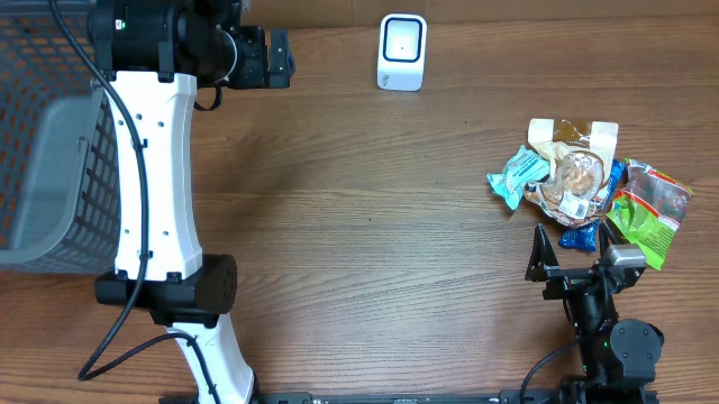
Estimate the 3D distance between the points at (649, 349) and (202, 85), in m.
0.591
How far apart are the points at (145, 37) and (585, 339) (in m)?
0.611
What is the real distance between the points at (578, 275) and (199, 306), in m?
0.481
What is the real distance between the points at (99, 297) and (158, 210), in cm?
9.7
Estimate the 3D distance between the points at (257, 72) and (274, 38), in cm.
5.1
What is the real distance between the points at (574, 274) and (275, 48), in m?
0.474
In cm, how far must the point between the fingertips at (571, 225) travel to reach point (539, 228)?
5.3
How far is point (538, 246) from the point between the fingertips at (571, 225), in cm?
5.9
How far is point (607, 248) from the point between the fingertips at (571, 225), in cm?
6.3
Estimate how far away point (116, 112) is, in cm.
42.5
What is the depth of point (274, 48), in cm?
59.6
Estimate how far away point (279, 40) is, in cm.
60.0
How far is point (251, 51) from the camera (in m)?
0.580
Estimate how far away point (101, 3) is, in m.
0.413
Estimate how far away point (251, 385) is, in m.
0.697
